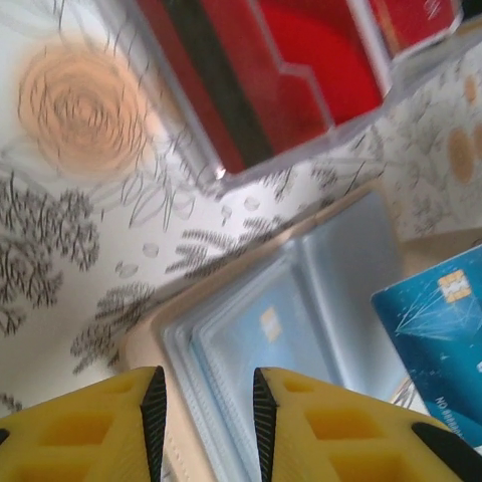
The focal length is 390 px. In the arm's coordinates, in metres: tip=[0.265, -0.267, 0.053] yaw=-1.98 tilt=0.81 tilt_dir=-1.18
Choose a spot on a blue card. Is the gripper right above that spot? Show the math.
Blue card: at (460, 331)
Spot straight below the gripper: (140, 360)
Offset right in the picture: about 0.102 m
Offset up in the picture: about 0.005 m
Picture right, in the arm's axes = (cos(yaw), sin(yaw)) = (cos(-1.98), sin(-1.98)) = (-0.398, -0.917)
Picture up, in the arm's axes = (-sin(yaw), cos(yaw)) = (0.917, -0.398)
Move = offset right * picture right + offset up * picture up = 0.102 * (-0.398, -0.917) + 0.005 * (0.917, -0.398) = (-0.036, -0.096) m
Goal = tip + move = (0.265, -0.267) + (-0.036, -0.096) = (0.229, -0.363) m
Distance to move = sqrt((-0.036)^2 + (-0.096)^2) = 0.103 m
Lined up (within 0.02 m)? 0.103 >= 0.02, so no
